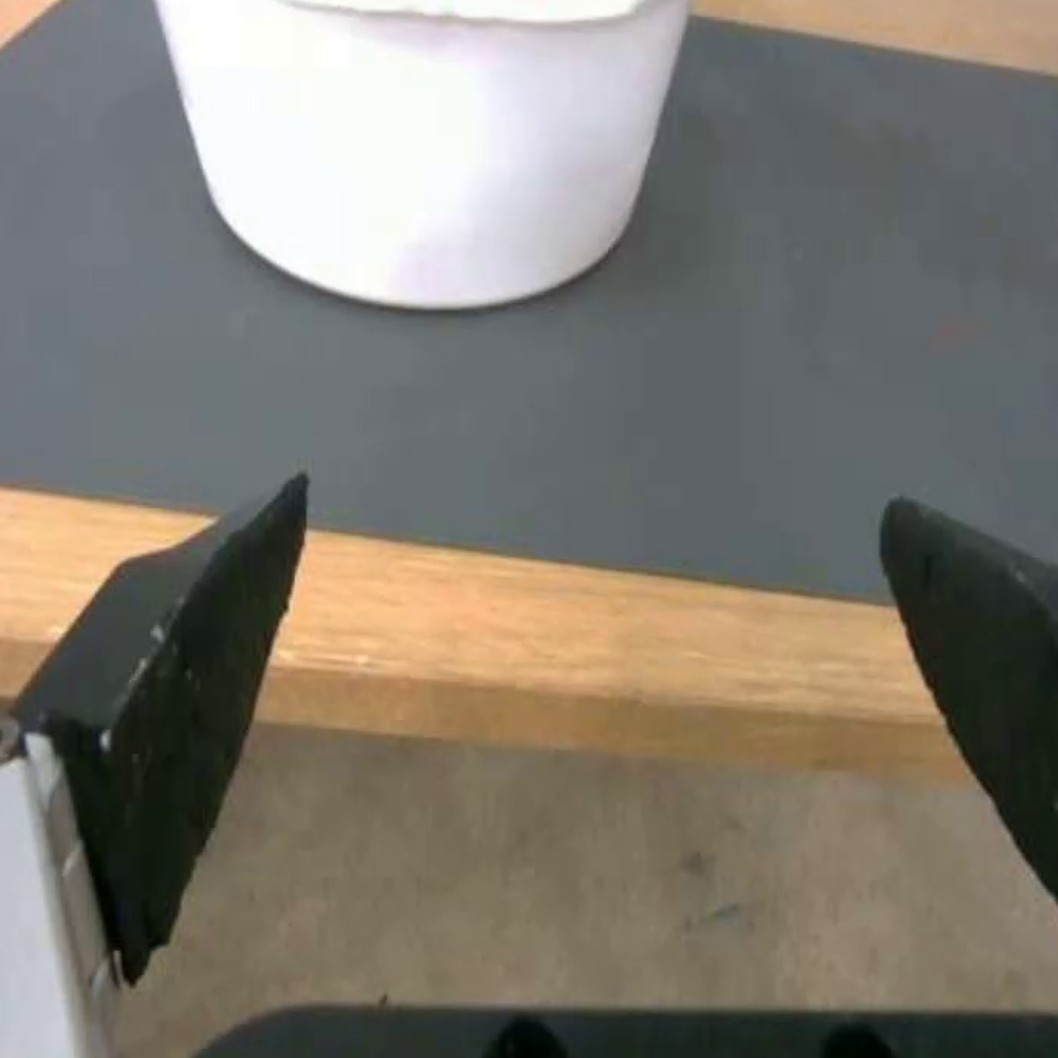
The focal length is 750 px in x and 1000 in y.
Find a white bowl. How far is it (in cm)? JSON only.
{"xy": [413, 142], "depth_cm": 23.4}
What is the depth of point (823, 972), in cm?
89.9
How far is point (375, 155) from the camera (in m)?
0.238
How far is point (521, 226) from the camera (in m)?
0.265
